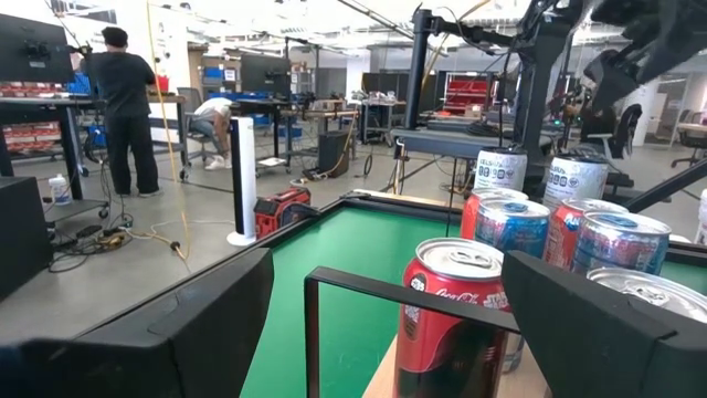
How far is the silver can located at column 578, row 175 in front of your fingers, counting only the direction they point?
It's 0.258 m.
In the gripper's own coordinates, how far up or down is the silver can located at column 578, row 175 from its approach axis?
Shift 0.043 m down.
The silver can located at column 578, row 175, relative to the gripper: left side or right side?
Right, that's it.
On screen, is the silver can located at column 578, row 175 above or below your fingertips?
In the picture, the silver can located at column 578, row 175 is above the fingertips.
